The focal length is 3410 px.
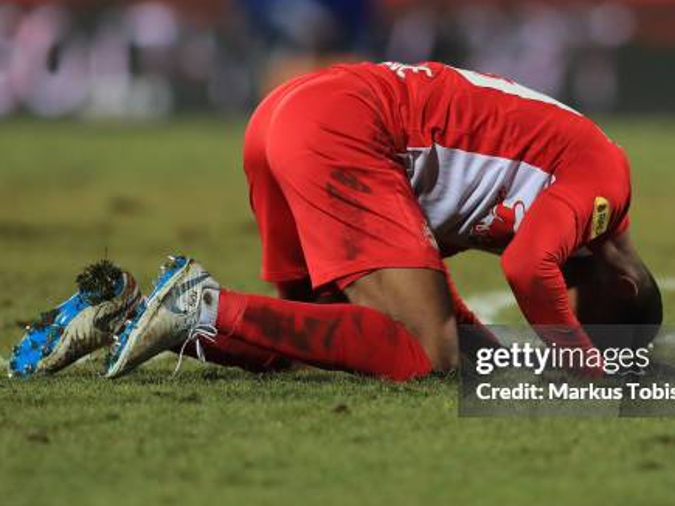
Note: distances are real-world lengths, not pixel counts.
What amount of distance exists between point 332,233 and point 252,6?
32.5 m

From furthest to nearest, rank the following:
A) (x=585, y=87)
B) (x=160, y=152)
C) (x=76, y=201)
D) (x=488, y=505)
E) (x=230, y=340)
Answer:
(x=585, y=87) → (x=160, y=152) → (x=76, y=201) → (x=230, y=340) → (x=488, y=505)

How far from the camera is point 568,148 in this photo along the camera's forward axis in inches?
412

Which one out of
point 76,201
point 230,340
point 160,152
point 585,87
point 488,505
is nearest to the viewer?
point 488,505

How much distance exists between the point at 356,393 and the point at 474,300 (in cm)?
521

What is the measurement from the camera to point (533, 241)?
9925mm

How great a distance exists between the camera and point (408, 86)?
10.7 m

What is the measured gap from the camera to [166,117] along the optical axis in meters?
44.2

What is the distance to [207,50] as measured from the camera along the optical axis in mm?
43498

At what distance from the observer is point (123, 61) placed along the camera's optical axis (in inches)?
1707

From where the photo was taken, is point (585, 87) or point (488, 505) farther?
point (585, 87)

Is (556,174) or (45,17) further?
(45,17)

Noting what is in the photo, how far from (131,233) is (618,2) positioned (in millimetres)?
21924

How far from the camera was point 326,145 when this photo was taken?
10.3m

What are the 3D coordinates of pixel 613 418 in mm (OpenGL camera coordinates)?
(745, -446, -9194)

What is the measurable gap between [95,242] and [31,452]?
1157 cm

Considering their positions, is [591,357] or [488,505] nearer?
[488,505]

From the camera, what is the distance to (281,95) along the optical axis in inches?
427

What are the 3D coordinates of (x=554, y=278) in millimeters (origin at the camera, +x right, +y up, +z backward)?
(630, -74, -9900)

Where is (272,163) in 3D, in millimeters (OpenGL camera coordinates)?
(-199, 272, -10426)

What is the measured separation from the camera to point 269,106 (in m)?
10.9

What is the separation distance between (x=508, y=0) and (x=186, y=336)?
32.6 m

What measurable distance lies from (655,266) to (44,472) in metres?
10.0
